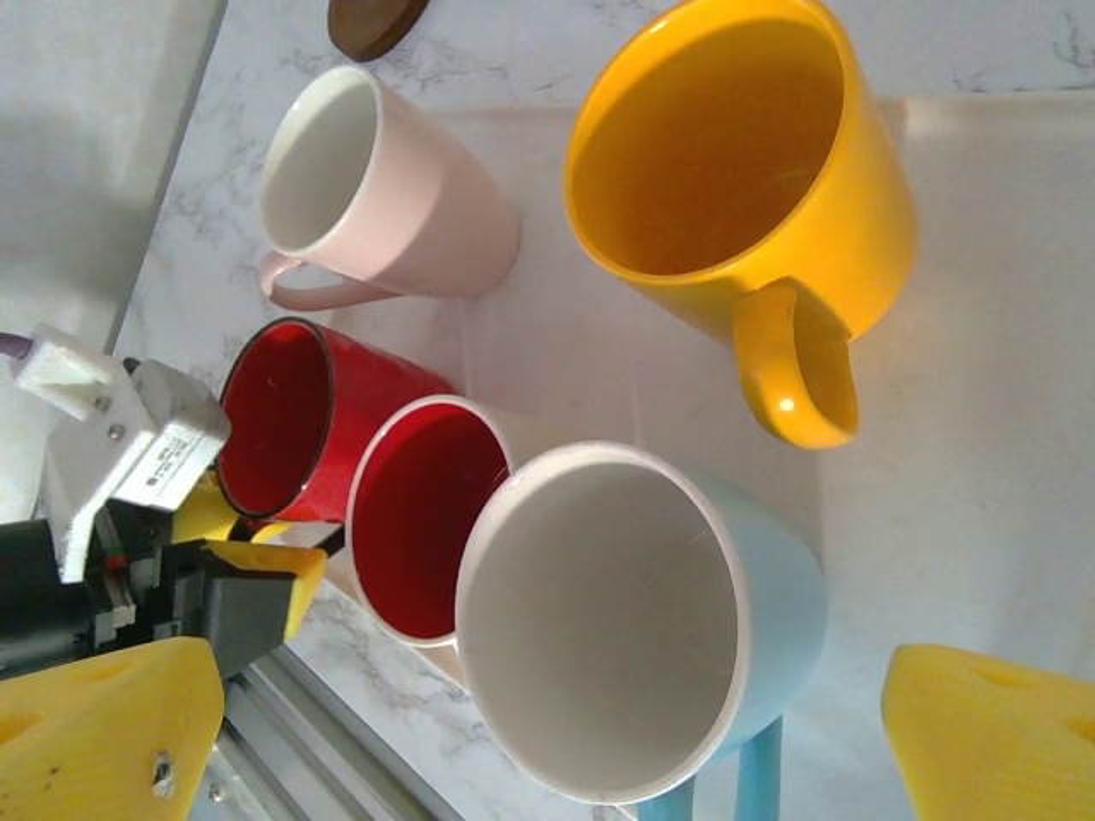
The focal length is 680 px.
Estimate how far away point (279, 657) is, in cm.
39.9
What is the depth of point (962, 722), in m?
0.08
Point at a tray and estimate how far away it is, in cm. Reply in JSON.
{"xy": [948, 525], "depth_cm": 20.7}
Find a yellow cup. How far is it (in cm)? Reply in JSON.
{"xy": [736, 187], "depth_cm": 25.2}
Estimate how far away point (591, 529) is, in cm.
20.3
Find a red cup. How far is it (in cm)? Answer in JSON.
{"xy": [310, 392], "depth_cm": 30.9}
